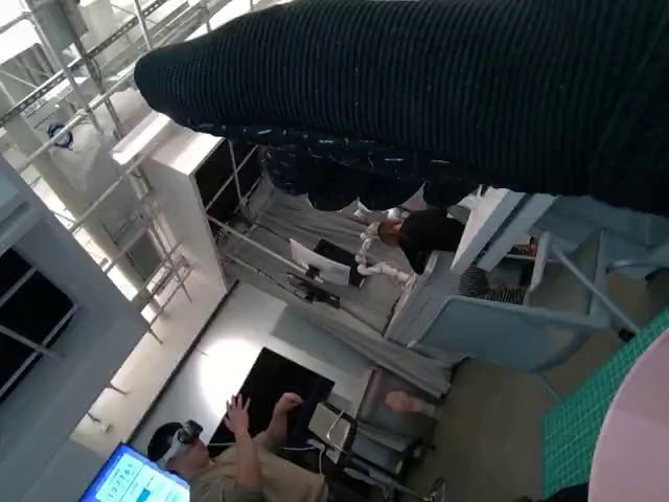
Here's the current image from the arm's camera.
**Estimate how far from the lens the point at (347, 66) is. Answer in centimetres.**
7.0 cm

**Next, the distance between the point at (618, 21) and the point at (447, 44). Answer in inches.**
0.9 in

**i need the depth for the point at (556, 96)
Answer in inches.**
2.4 in

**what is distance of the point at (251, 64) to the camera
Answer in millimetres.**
77 mm

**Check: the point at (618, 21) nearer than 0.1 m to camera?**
yes

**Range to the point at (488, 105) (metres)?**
0.064 m

